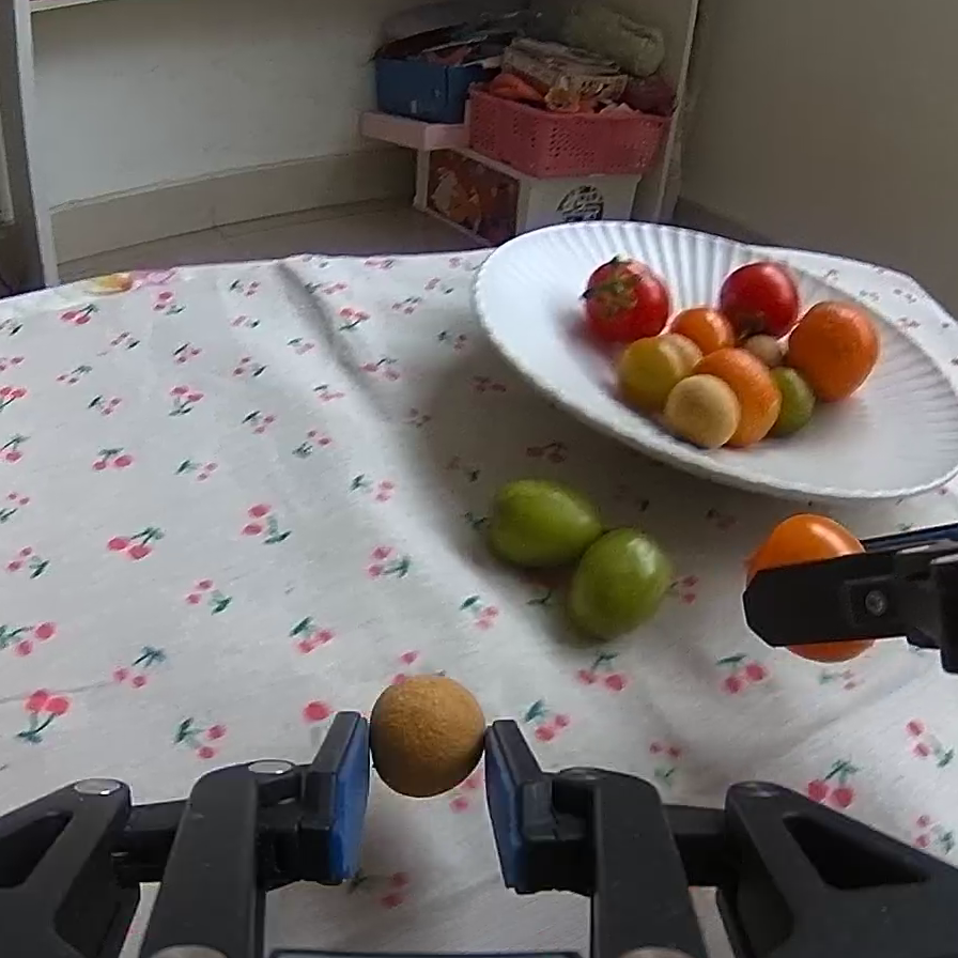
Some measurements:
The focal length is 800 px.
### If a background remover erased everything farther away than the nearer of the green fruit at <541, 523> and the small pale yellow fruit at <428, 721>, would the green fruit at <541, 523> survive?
no

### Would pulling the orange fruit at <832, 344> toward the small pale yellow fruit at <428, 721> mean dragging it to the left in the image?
yes

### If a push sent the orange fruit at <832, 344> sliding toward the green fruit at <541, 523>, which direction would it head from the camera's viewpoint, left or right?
left

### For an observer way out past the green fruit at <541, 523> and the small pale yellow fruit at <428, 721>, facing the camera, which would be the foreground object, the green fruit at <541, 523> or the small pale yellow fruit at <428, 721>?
the green fruit

